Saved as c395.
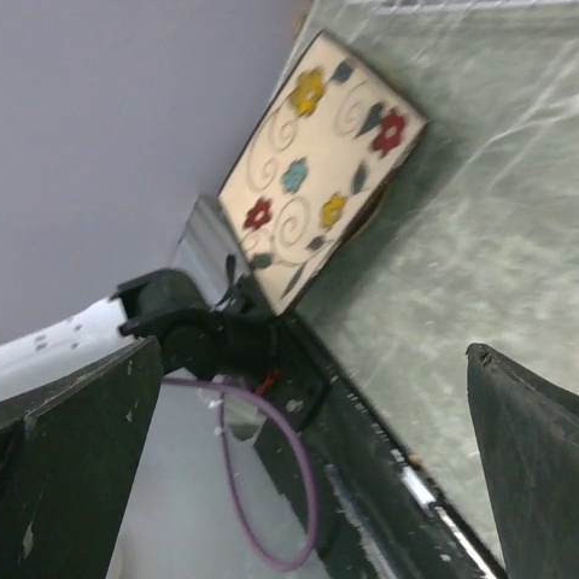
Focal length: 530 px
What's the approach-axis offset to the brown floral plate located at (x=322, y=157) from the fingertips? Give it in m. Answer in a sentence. The gripper's remaining advance to be level with the brown floral plate located at (x=322, y=157) is 0.318 m.
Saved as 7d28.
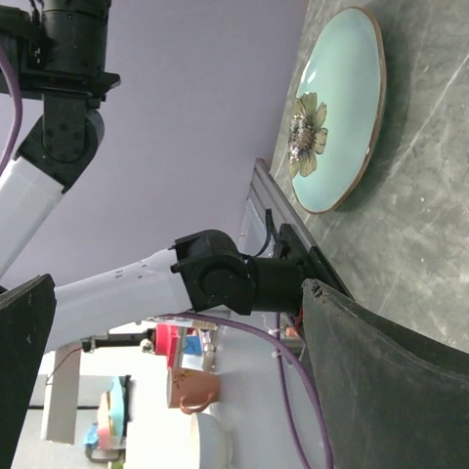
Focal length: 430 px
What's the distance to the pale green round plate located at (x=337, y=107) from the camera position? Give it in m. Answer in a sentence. The pale green round plate located at (x=337, y=107) is at a depth of 0.440 m.
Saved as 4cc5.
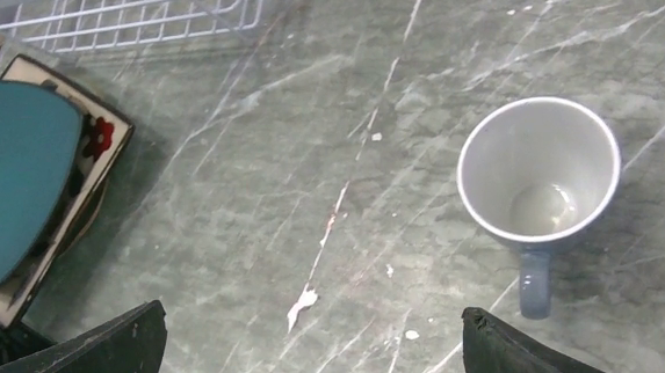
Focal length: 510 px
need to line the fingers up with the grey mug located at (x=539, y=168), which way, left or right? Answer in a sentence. With the gripper as reference, the grey mug located at (x=539, y=168) sits to the right.
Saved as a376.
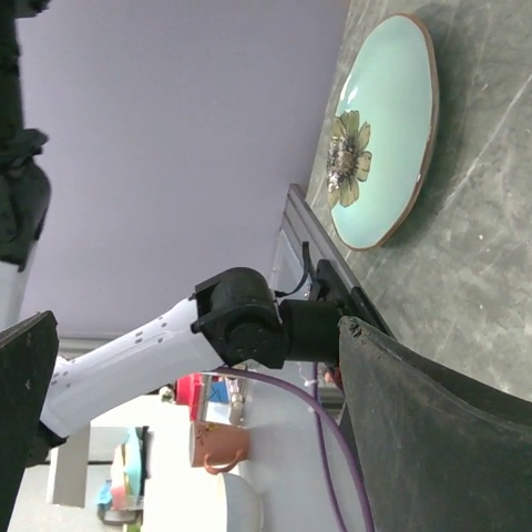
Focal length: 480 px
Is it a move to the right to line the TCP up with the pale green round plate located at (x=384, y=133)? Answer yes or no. yes
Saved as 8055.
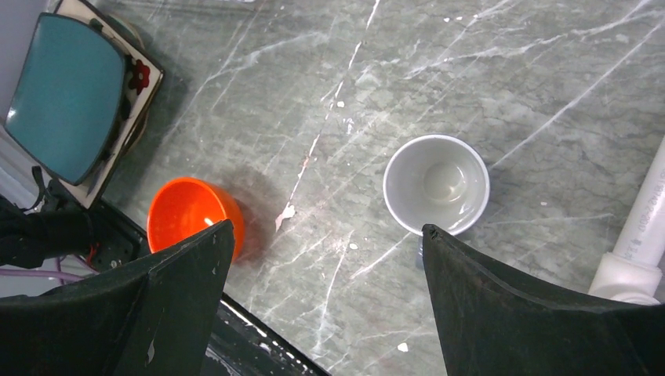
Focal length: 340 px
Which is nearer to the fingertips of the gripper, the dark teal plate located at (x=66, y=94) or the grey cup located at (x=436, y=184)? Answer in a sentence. The fingertips lie closer to one of the dark teal plate located at (x=66, y=94) and the grey cup located at (x=436, y=184): the grey cup.
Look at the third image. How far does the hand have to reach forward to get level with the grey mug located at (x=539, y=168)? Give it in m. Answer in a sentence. Moving straight along its axis, the tool tip reaches the level of the grey mug located at (x=539, y=168) after 0.140 m.
